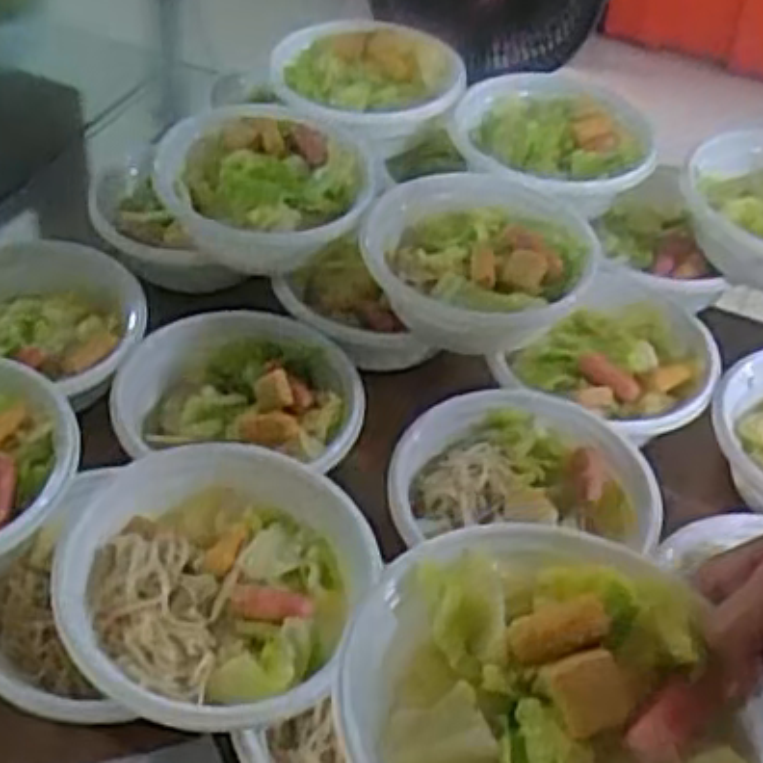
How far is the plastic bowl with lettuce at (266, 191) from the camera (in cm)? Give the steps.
Edges: (153, 189), (381, 189)
Physical size ≈ 16.2 cm
Size in pixels = 381 − 153 = 228 px
Focal length ≈ 1160 px
Distance from the camera = focal length × physical size ÷ size in pixels = 1160 × 16.2 ÷ 228 = 82.4 cm
